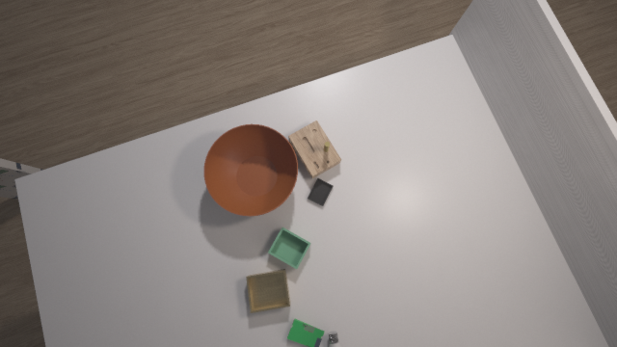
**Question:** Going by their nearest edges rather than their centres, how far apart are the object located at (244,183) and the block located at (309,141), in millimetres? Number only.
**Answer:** 29

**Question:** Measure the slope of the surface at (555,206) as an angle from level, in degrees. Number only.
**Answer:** 90

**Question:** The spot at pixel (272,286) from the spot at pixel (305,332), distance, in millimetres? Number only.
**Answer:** 150

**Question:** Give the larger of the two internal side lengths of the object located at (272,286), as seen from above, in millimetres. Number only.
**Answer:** 98

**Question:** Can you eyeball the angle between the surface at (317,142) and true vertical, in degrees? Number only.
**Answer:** 89

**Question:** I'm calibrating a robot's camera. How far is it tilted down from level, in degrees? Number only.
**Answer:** 79

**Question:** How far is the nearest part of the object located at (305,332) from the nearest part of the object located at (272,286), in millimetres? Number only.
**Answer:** 40

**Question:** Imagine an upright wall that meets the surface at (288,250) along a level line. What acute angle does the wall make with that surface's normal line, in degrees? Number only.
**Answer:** 0

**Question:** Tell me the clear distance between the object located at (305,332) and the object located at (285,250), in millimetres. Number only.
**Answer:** 135

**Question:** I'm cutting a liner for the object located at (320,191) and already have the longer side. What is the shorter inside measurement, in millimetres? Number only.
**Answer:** 48

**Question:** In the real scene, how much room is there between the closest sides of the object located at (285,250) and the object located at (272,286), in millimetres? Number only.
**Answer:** 17

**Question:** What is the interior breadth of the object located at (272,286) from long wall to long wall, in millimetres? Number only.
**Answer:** 86

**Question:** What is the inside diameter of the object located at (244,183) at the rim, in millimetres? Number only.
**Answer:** 250

